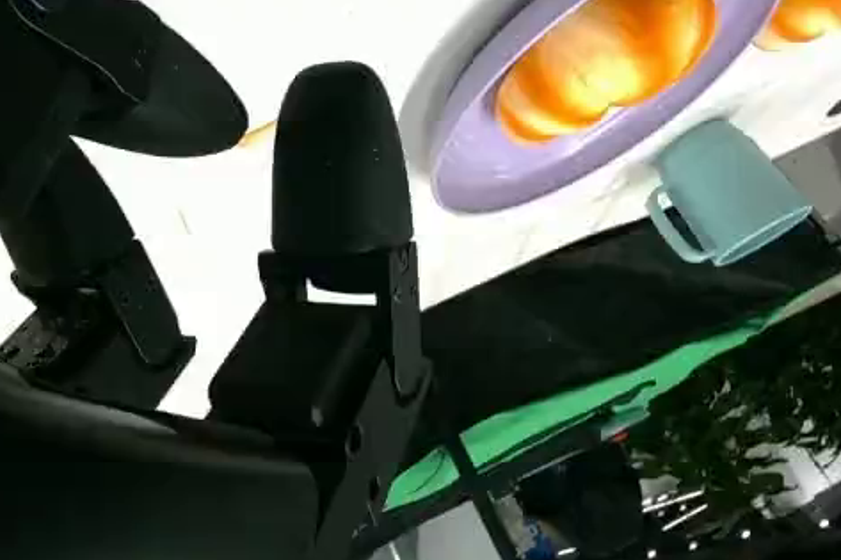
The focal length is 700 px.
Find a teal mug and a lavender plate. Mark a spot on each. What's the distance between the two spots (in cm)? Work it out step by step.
Teal mug: pixel (720, 192), depth: about 51.3 cm
Lavender plate: pixel (511, 168), depth: about 41.2 cm
Gap across the image: about 18.2 cm
Depth gap = 51.3 - 41.2 = 10.1 cm
Total distance = sqrt(gap across the image^2 + depth gap^2) = sqrt(18.2^2 + 10.1^2) = 20.8 cm
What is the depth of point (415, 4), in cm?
26.7
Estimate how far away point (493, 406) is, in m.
0.962
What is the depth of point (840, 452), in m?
4.013
